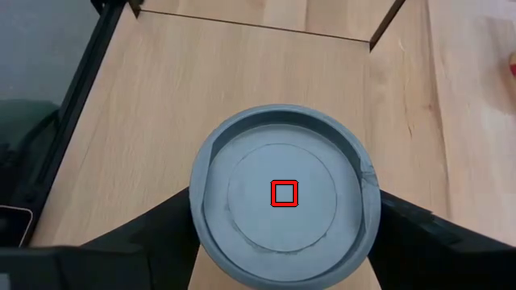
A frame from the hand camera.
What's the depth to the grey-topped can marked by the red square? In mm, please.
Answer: The picture puts the grey-topped can marked by the red square at a depth of 97 mm.
